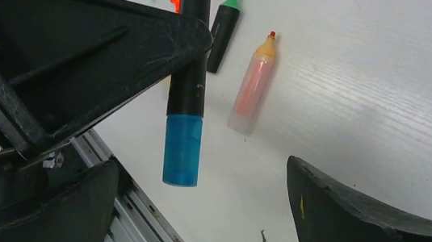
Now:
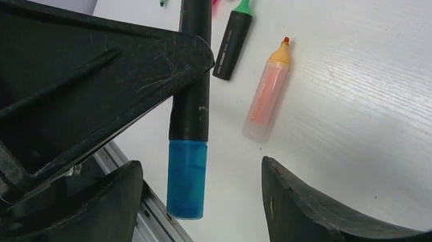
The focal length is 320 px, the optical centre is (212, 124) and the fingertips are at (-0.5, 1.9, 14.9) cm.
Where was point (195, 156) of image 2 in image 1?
[192, 129]
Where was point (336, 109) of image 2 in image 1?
[318, 101]
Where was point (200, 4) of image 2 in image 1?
out of view
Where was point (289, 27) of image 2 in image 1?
[275, 22]
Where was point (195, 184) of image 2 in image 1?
[191, 155]
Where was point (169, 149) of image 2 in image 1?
[167, 124]
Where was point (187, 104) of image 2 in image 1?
[186, 82]
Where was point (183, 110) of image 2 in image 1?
[182, 88]
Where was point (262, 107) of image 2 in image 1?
[248, 99]
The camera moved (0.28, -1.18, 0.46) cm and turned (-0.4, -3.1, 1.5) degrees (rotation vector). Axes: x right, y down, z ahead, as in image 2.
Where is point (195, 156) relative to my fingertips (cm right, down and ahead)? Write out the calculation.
In image 1: (192, 129)
Lens distortion: small
Corrected for the turn = (192, 129) rotated by (0.4, 3.1, -1.5) degrees = (209, 127)
Disparity in y = 127 - 156 = -29 px
Pixels from centre = 127 - 124 = 3 px
Depth = (focal length · move down - pixels from centre · move ahead) / disparity = (320 · (-1.18) - 3 · 0.46) / (-29) = (-377.6 - 1.38) / (-29) = -378.98 / (-29) = 13.1 cm
Right of the camera = (x - centre x) · depth / focal length = (195 - 212) · 13.1 / 320 = -0.7 cm
Down from the camera = (y - centre y) · depth / focal length = (156 - 124) · 13.1 / 320 = 1.3 cm
Offset = (right, down, depth) - fingertips = (-0.7, 1.3, 13.1) - (-0.5, 1.9, 14.9) = (-0.2, -0.6, -1.8) cm
If I closed now, would that point be between the fingertips? maybe
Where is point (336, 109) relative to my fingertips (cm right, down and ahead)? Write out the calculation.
In image 1: (318, 101)
Lens distortion: small
Corrected for the turn = (318, 101) rotated by (0.4, 3.1, -1.5) degrees = (337, 95)
Disparity in y = 95 - 109 = -14 px
Pixels from centre = 95 - 124 = -29 px
Depth = (focal length · move down - pixels from centre · move ahead) / disparity = (320 · (-1.18) - (-29) · 0.46) / (-14) = (-377.6 - (-13.34)) / (-14) = -364.26 / (-14) = 26.0 cm
Right of the camera = (x - centre x) · depth / focal length = (336 - 212) · 26.0 / 320 = 10.1 cm
Down from the camera = (y - centre y) · depth / focal length = (109 - 124) · 26.0 / 320 = -1.2 cm
Offset = (right, down, depth) - fingertips = (10.1, -1.2, 26.0) - (-0.5, 1.9, 14.9) = (10.6, -3.1, 11.1) cm
If I closed now, would that point be between the fingertips? no
